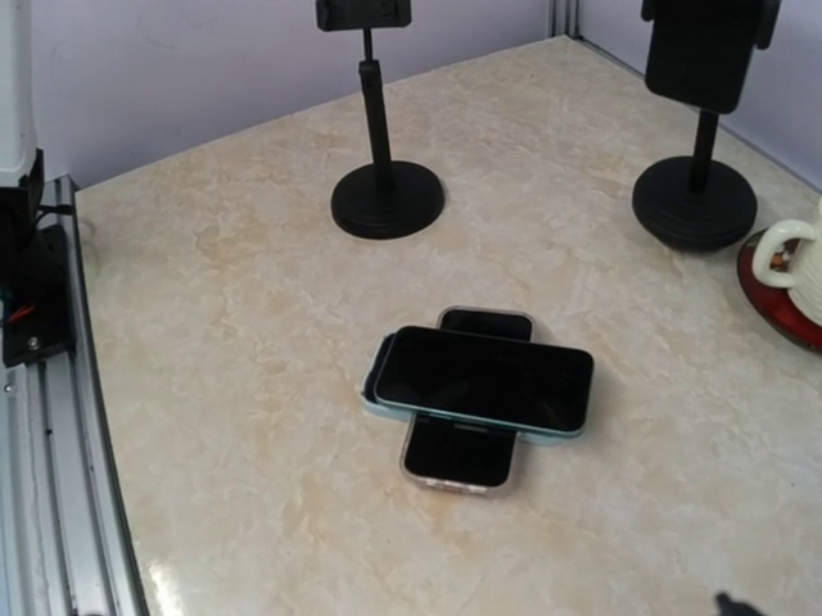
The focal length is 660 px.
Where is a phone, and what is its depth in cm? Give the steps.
Position in the image: (469, 377)
Endpoints: (383, 365), (588, 396)
Span in pixels = √((588 − 383)² + (396 − 365)²) = 207 px
True span ≈ 14.4 cm
Depth = focal length × true span ÷ span in pixels = 660 × 14.4 ÷ 207 = 45.9 cm
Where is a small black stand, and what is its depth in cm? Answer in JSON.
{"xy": [387, 199], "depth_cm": 62.7}
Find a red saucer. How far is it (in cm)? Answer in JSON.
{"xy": [775, 307], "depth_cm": 49.2}
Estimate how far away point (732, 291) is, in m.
0.524
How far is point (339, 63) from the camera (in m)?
0.840
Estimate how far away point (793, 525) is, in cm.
37.8
